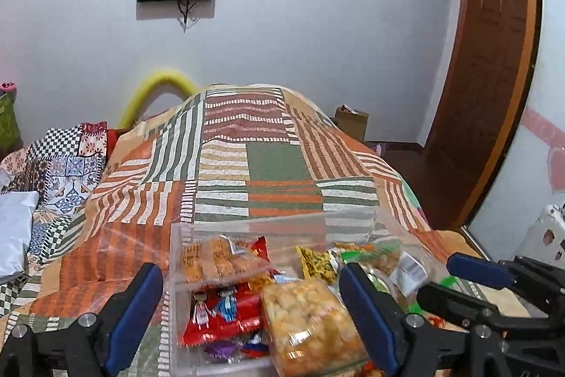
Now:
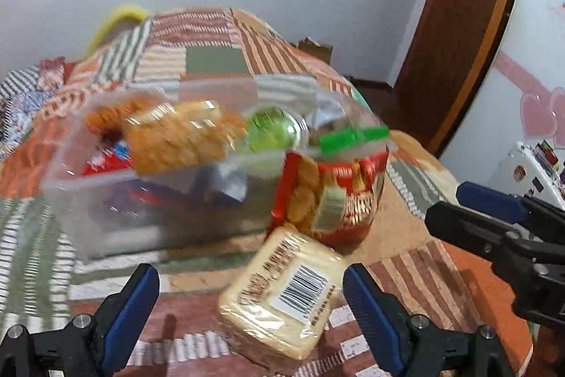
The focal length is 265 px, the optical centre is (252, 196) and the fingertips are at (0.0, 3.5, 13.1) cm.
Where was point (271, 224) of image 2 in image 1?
[362, 373]
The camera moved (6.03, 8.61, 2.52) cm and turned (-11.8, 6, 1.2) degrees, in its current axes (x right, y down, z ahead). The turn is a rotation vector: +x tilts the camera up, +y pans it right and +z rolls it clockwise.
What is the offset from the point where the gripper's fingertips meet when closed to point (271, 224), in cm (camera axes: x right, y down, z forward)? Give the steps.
Same point in image 1: (362, 373)
Lens distortion: too large to triangulate
Depth by eye ≈ 17.5 cm
Right of the camera = (x - centre x) * depth / focal length = (271 - 252) * 17.5 / 265 = 1.3 cm
Down from the camera = (y - centre y) * depth / focal length = (224 - 196) * 17.5 / 265 = 1.8 cm
From the fingertips = (right, down, depth) - fingertips = (1.3, 1.8, 17.5) - (0.0, 3.5, 13.1) = (1.3, -1.7, 4.4) cm
Between the fingers? no
